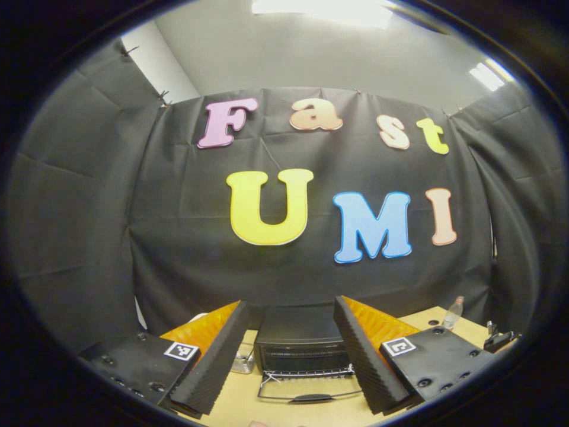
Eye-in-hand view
(1) From this vantage point, how far off is the oven @ (x=301, y=351) (cm)?
Solution: Somewhere near 43.1 centimeters.
(2) Let me know whether point (x=226, y=286) is farther from the camera than 30 centimeters. Return a boolean.
Solution: True
(3) How far is point (x=341, y=222) from me, looking through this camera (cm)?
Solution: Approximately 71.0 centimeters.
(4) Out of point (x=377, y=224) and point (x=396, y=109), which one is the farther away?
Solution: It's point (x=396, y=109).
(5) Next: point (x=212, y=244) or point (x=296, y=331), which is closer to the camera?
Solution: It's point (x=296, y=331).
(6) How far is the oven @ (x=301, y=351) away from point (x=212, y=244) (cm)?
Solution: Approximately 54.5 centimeters.
(7) What's the range from the camera to point (x=127, y=211) (cm)?
Solution: Close to 64.7 centimeters.
